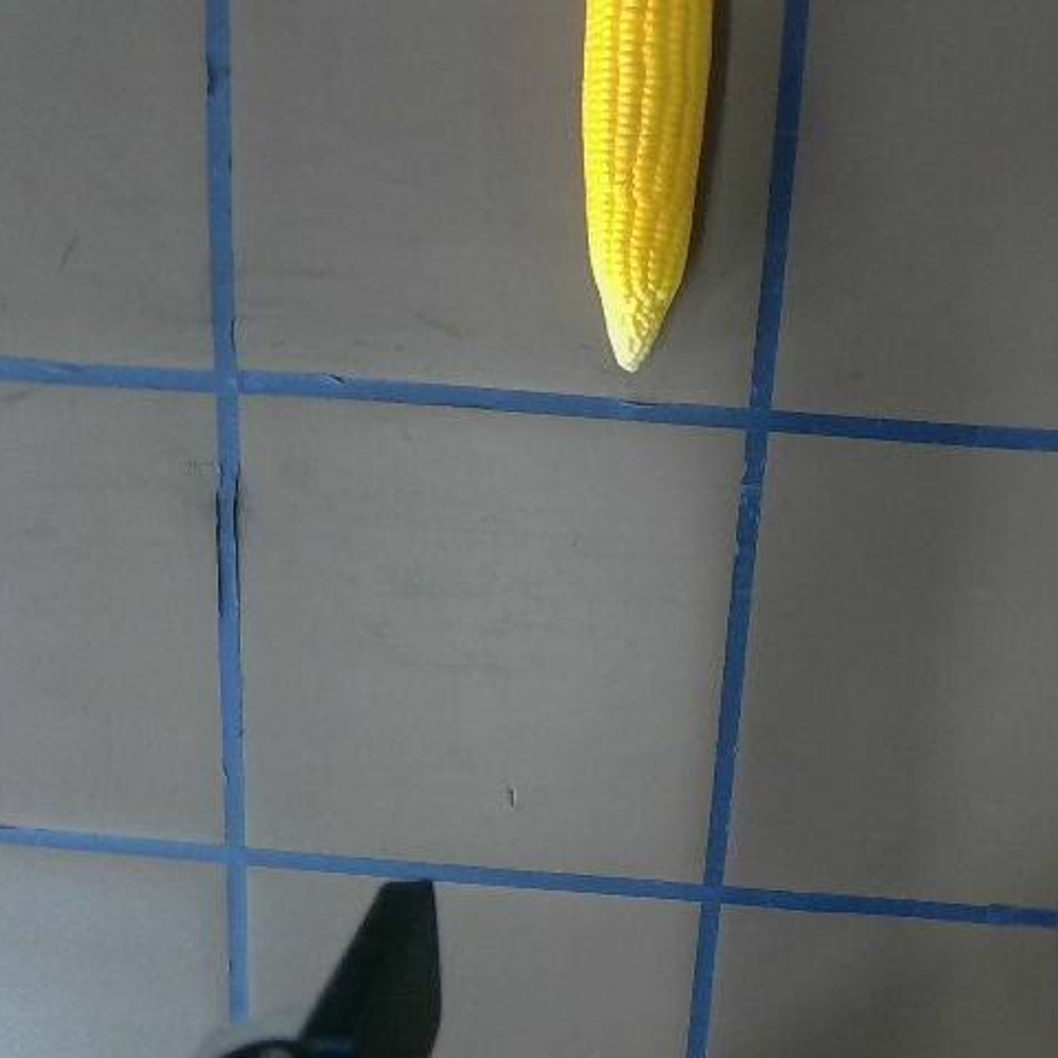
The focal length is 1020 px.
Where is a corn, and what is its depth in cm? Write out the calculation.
Location: (649, 155)
Edges: (585, 186), (699, 186)
Apparent size = 699 - 585 = 114 px
Actual size ≈ 4.5 cm
Depth = focal length * actual size / apparent size = 1020 * 4.5 / 114 = 40.3 cm
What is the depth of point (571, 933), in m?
0.513
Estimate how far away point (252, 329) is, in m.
0.449
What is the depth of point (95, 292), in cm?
44.7
